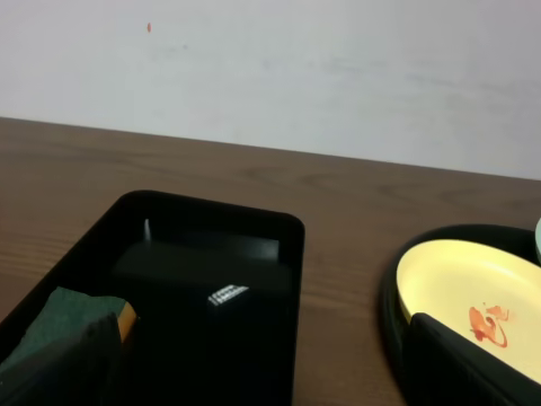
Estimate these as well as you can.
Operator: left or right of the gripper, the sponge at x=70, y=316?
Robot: left
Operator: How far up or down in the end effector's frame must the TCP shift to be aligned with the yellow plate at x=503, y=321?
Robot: down by 16.4 centimeters
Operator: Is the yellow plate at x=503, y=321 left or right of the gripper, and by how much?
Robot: right by 21.4 centimeters
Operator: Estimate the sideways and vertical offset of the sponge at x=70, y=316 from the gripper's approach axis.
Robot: left by 13.1 centimeters and down by 10.6 centimeters
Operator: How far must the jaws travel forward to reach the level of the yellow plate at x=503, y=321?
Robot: approximately 17.4 centimeters
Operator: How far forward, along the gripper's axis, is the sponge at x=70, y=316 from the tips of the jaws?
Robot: approximately 11.9 centimeters
